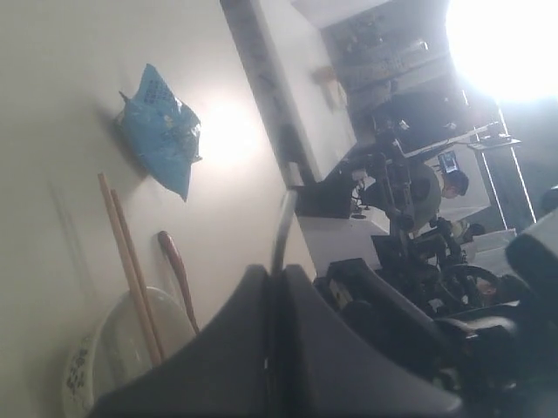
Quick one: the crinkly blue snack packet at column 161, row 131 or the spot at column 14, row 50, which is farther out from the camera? Of the two, the spot at column 14, row 50 and the crinkly blue snack packet at column 161, row 131, the farther is the crinkly blue snack packet at column 161, row 131.
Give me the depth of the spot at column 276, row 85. Measured from the camera, the spot at column 276, row 85 is 132.4 centimeters away.
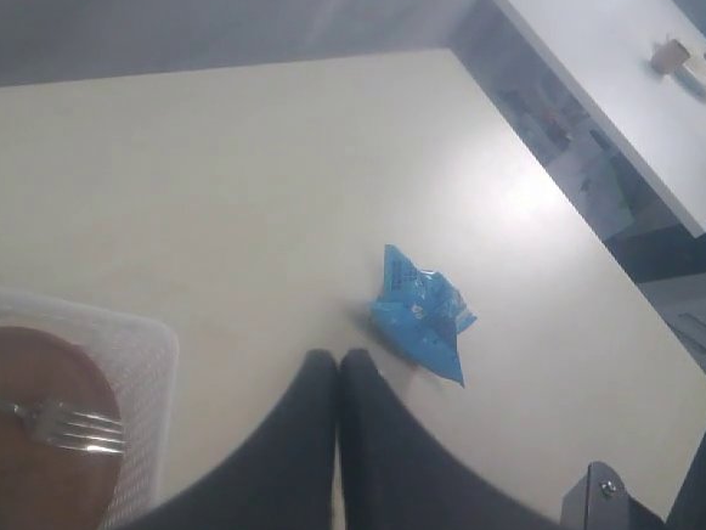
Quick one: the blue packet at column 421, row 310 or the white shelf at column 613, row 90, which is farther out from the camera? Of the two, the white shelf at column 613, row 90 and the blue packet at column 421, row 310, the farther is the white shelf.
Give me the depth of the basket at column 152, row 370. Measured from the camera, the basket at column 152, row 370 is 38.5 centimeters away.
